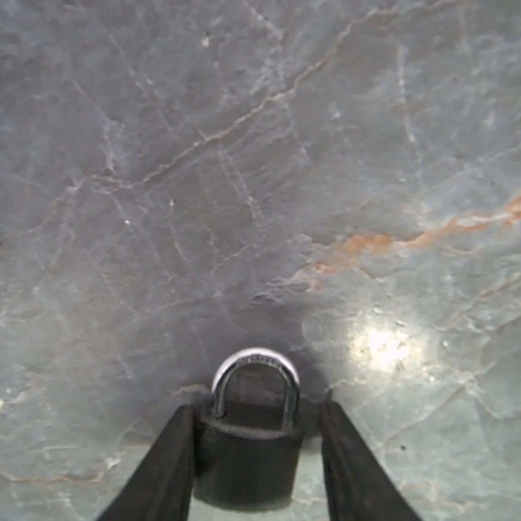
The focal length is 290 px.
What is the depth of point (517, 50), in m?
0.072
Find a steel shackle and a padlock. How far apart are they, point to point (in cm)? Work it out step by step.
Steel shackle: at (255, 355), depth ≈ 9.3 cm
Padlock: at (249, 436), depth ≈ 8.6 cm
Offset across the image ≈ 2.0 cm
Depth offset = 9.3 − 8.6 = 0.7 cm
Straight-line distance = √(offset across the image² + depth offset²) = √(2.0² + 0.7²) = 2.1 cm
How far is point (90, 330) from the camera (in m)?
0.094
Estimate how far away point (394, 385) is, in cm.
9.4
